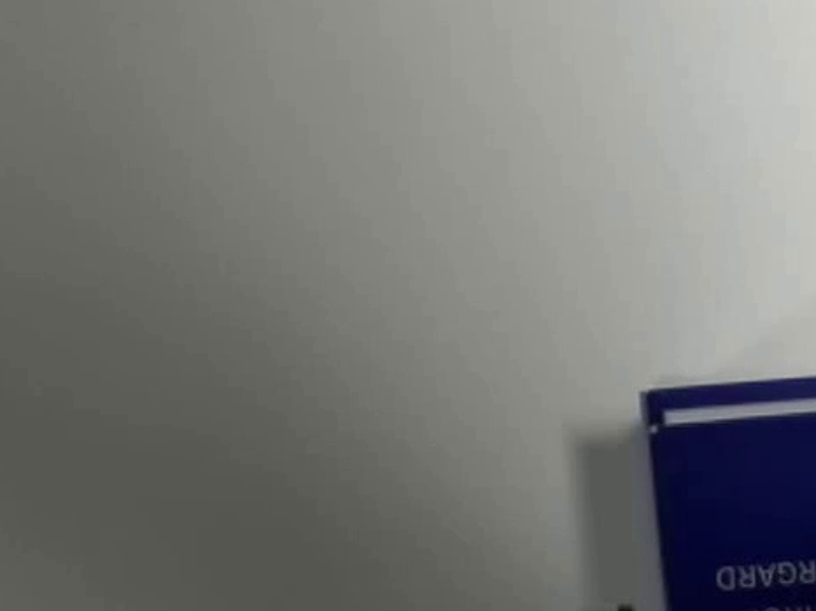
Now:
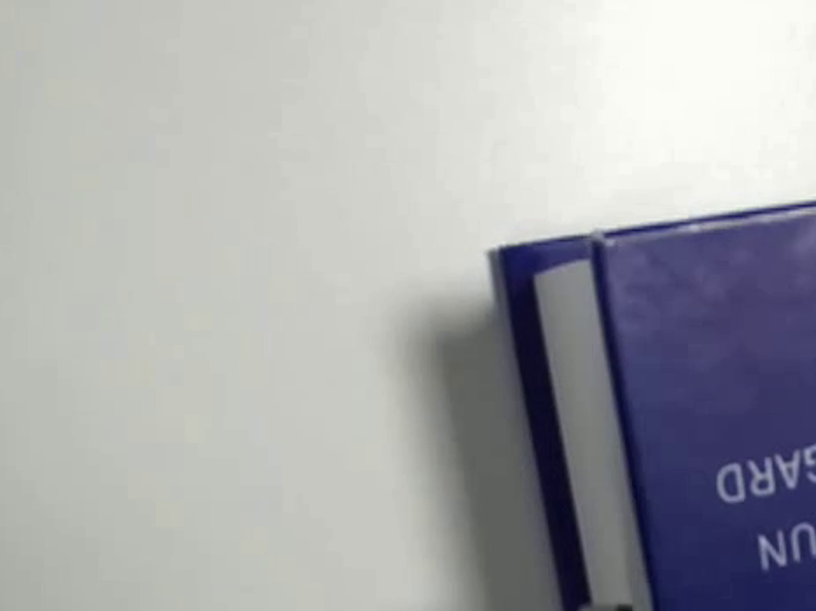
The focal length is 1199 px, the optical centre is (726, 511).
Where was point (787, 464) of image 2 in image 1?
[765, 571]
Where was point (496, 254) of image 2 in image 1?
[645, 394]
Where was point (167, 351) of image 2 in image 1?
[449, 436]
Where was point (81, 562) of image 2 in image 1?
[394, 545]
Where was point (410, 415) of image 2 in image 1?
[580, 486]
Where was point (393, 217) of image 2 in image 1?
[582, 369]
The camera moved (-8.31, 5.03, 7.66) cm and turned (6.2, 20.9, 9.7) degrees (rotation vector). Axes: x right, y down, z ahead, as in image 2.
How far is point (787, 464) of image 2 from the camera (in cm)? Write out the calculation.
Match in image 1: (765, 571)
Lens distortion: small
Corrected for the turn = (765, 571) rotated by (-6.2, -20.9, -9.7) degrees = (334, 741)
Disparity in x = 334 - 787 = -453 px
Pixels from centre = 334 - 726 = -392 px
Depth = (focal length * move right - pixels from centre * move ahead) / disparity = (1199 * (-8.31) - (-392) * 7.66) / (-453) = (-9963.69 - (-3002.72)) / (-453) = -6960.97 / (-453) = 15.4 cm
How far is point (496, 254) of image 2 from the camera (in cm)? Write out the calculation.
Match in image 1: (645, 394)
Lens distortion: small
Corrected for the turn = (645, 394) rotated by (-6.2, -20.9, -9.7) degrees = (166, 576)
Disparity in x = 166 - 496 = -330 px
Pixels from centre = 166 - 726 = -560 px
Depth = (focal length * move right - pixels from centre * move ahead) / disparity = (1199 * (-8.31) - (-560) * 7.66) / (-330) = (-9963.69 - (-4289.6)) / (-330) = -5674.09 / (-330) = 17.2 cm
